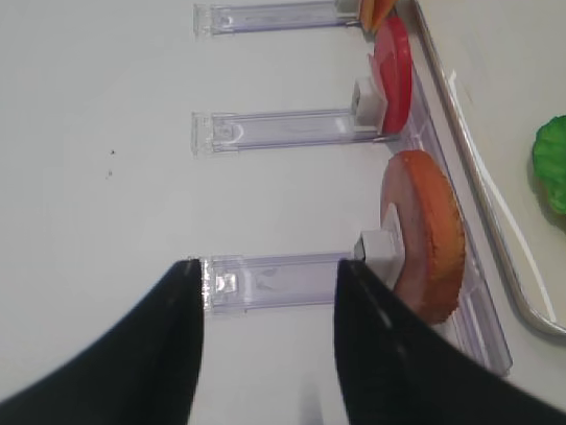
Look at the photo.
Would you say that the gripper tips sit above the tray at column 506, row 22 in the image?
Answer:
no
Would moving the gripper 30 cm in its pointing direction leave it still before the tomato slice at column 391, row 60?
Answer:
no
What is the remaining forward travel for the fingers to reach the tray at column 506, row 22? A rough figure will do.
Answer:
37 cm
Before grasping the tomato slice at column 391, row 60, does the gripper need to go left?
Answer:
no
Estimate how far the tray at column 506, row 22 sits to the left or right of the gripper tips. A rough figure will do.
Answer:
22 cm to the right
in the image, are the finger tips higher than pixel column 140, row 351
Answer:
yes
